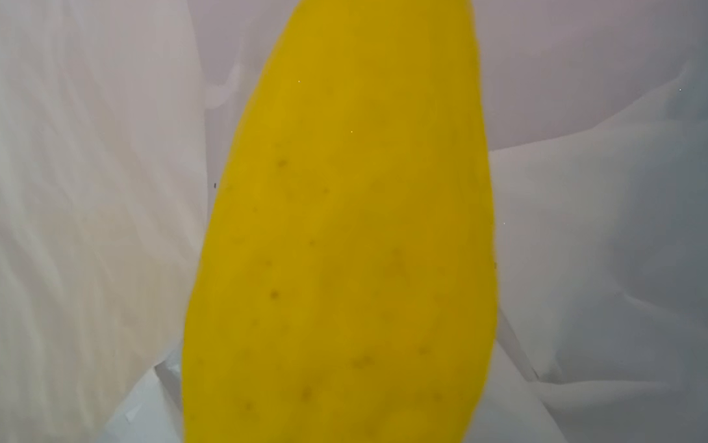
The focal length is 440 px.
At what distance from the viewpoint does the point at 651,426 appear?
7.57 inches

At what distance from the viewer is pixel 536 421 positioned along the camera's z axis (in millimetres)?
195

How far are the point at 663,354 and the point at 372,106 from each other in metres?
0.203

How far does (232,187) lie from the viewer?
0.213 feet

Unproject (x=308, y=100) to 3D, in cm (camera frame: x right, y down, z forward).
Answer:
(-0.7, -1.6, 6.2)

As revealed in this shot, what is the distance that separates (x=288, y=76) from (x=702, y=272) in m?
0.227

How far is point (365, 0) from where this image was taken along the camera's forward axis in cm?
6.6

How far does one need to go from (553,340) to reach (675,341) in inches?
1.91

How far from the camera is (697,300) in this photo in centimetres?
21.1

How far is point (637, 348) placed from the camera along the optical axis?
0.204 meters

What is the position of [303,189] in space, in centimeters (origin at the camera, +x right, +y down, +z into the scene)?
(-0.7, -0.4, 6.1)

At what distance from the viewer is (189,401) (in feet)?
0.211

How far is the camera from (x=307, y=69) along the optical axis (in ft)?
0.207

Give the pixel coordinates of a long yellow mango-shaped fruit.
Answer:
(341, 290)
